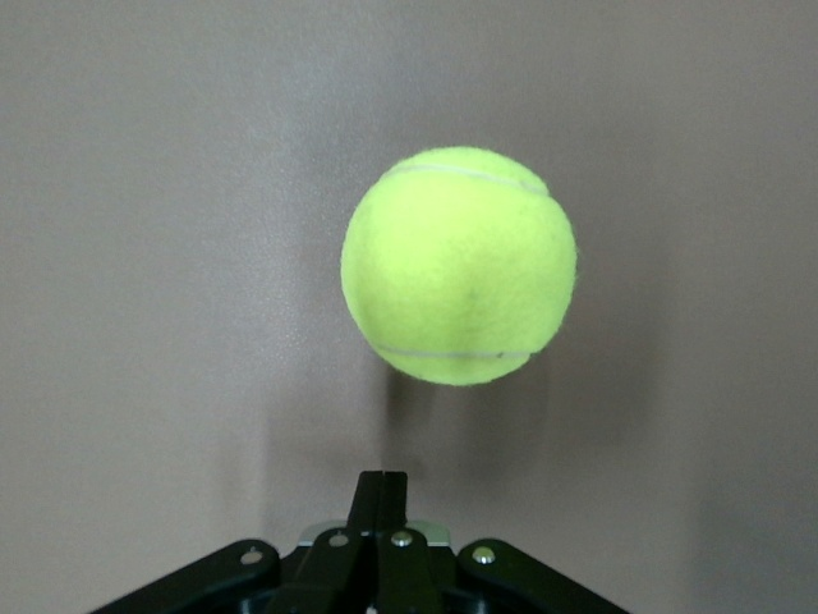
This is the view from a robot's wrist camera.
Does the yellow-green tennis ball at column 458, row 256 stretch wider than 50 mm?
Yes.
